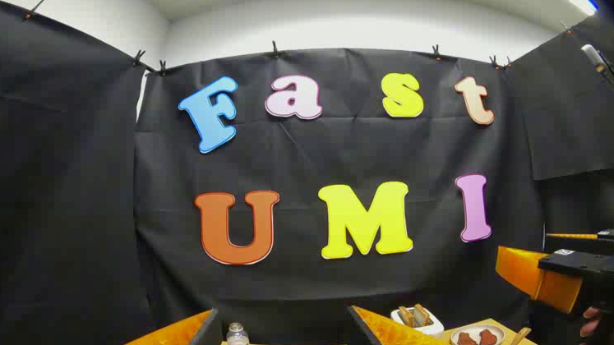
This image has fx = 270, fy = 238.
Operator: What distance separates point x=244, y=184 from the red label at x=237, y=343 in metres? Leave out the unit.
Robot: 0.590
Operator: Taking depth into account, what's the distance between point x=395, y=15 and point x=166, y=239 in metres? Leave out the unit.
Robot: 1.765
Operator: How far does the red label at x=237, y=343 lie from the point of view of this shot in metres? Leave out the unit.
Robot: 0.516
